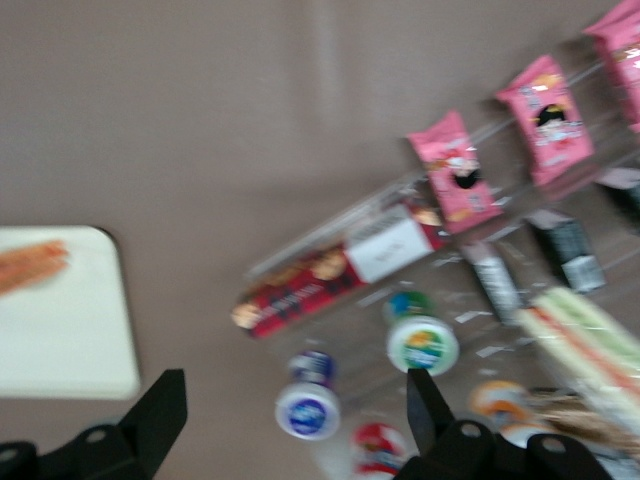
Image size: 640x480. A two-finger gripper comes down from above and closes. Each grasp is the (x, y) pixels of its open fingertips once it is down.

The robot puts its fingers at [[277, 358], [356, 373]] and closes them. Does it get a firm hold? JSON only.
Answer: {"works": false, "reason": "slips"}

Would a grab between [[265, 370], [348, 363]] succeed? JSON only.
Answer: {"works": false, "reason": "slips"}

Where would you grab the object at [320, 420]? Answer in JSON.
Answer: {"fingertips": [[273, 391], [350, 405]]}

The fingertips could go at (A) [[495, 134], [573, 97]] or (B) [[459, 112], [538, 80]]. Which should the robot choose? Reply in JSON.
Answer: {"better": "A", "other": "finger_hits_object"}

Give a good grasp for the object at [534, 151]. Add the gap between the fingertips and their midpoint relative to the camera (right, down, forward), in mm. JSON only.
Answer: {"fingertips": [[500, 145], [576, 102]], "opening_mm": 88, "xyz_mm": [233, -127, 418]}

